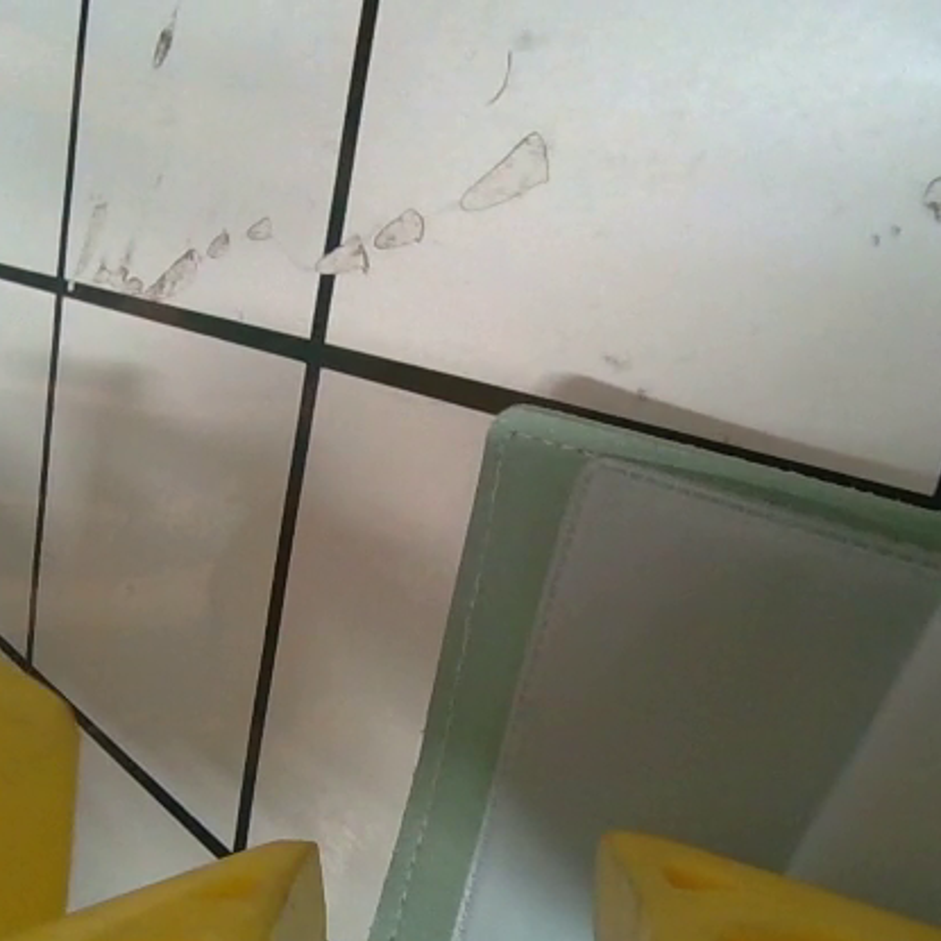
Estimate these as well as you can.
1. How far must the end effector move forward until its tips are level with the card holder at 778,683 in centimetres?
~1.0 centimetres
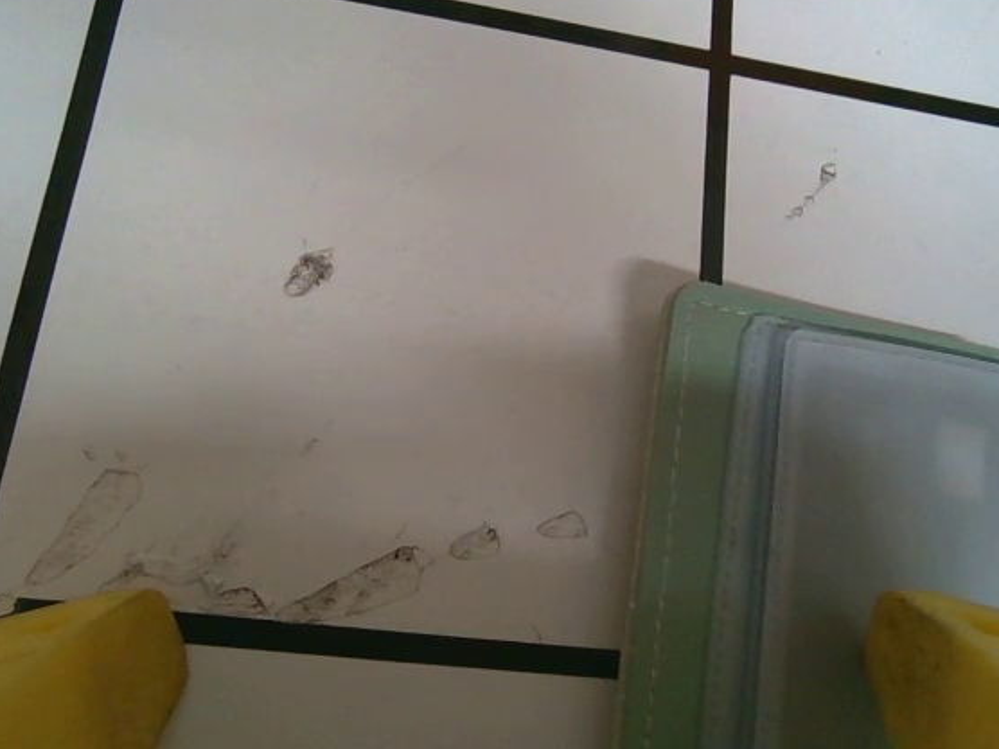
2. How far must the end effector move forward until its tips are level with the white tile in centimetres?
~3.1 centimetres
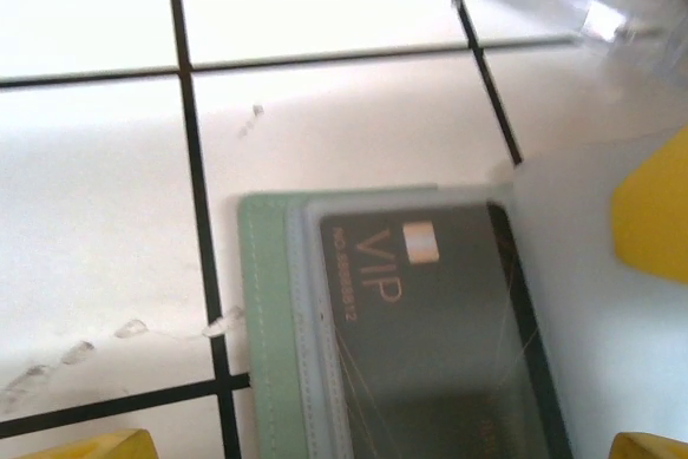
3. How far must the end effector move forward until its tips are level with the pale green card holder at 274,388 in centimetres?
~1.9 centimetres
